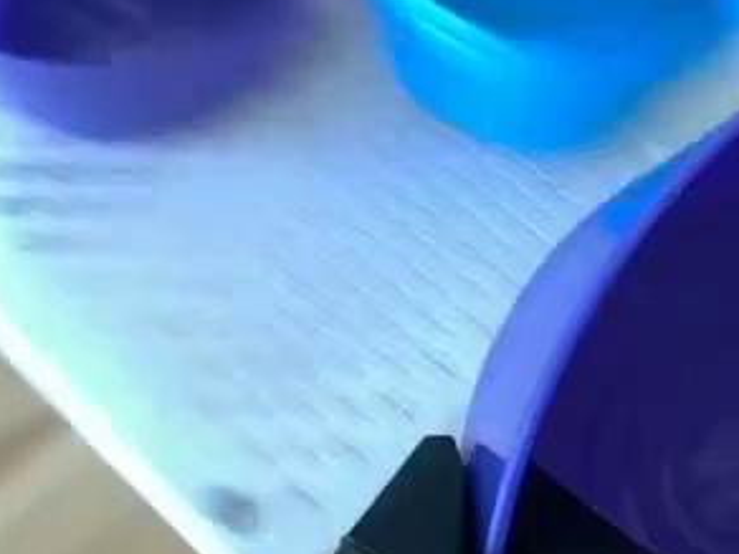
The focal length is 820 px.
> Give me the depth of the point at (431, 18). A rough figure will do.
It's roughly 20 cm from the lens.
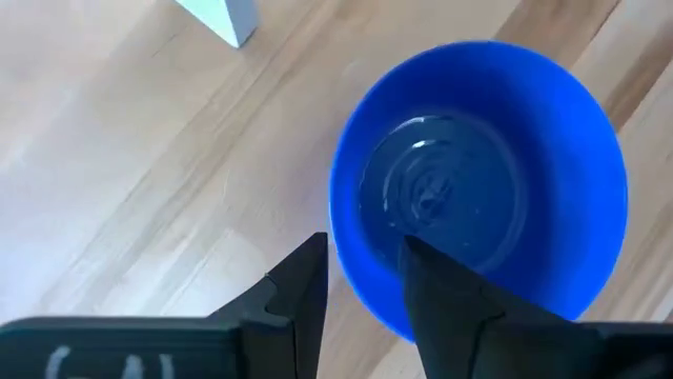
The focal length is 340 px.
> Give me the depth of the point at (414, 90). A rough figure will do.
It's roughly 15 cm from the lens.
